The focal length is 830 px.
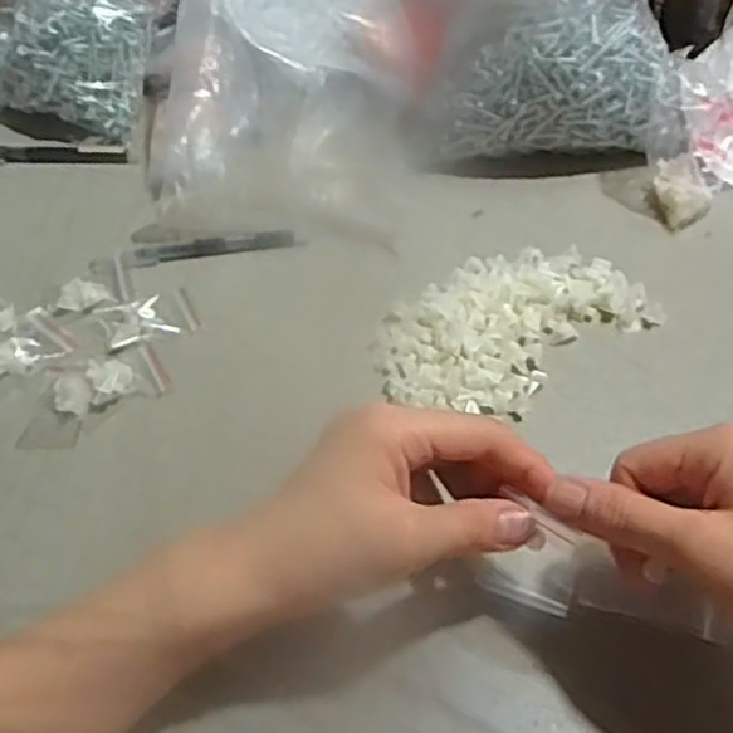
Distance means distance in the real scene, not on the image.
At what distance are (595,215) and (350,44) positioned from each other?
7.73 inches

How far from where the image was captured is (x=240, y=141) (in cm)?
57.6

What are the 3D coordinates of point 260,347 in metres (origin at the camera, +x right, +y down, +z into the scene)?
(-0.063, -0.011, 0.491)

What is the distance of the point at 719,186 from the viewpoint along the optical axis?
1.830 ft

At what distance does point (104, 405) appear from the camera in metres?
0.467

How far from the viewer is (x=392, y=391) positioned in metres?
0.460

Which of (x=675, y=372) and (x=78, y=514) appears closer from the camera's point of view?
(x=78, y=514)

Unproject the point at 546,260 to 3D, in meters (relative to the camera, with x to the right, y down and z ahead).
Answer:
(0.112, -0.066, 0.519)

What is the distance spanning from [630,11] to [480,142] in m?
0.128

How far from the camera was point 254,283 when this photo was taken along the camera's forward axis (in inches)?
20.49

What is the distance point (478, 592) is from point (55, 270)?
1.078ft

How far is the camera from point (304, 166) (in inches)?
22.27

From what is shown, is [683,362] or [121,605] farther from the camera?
[683,362]

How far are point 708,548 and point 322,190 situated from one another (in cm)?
34.7

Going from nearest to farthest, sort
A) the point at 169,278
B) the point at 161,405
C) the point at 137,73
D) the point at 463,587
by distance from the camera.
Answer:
the point at 463,587 → the point at 161,405 → the point at 169,278 → the point at 137,73

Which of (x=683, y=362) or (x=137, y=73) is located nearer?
(x=683, y=362)

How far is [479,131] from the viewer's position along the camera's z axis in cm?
54.7

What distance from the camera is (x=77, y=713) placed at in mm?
329

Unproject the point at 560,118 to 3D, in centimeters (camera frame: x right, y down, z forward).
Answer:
(12.7, -16.3, 54.4)

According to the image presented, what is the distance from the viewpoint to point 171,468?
445 millimetres

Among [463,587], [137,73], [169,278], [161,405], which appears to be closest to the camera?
[463,587]

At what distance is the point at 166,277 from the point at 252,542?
0.241 m

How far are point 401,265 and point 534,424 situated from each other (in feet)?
0.448
